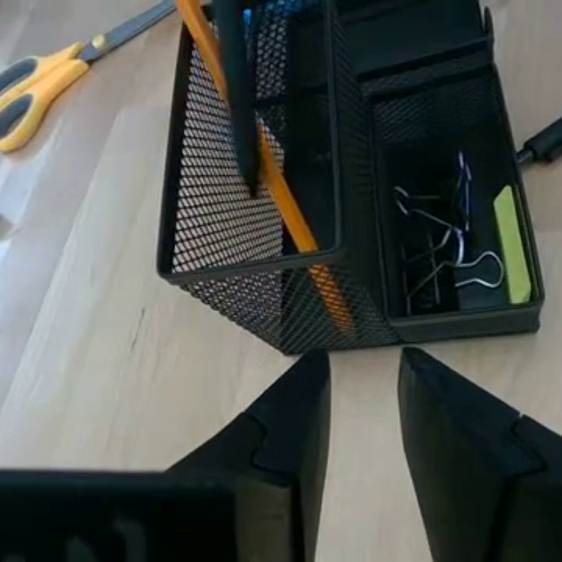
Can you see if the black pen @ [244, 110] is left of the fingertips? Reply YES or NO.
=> YES
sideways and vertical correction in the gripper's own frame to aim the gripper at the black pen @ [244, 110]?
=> left 3.0 cm / up 5.3 cm
